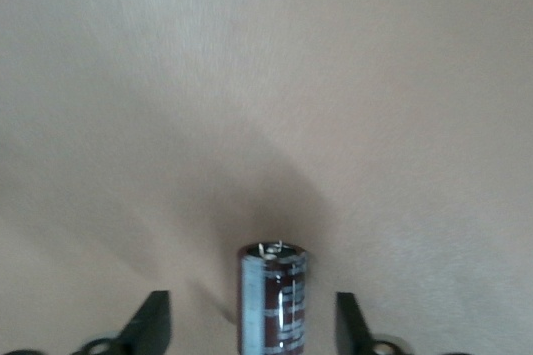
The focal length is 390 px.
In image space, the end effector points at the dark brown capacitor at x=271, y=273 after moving up.
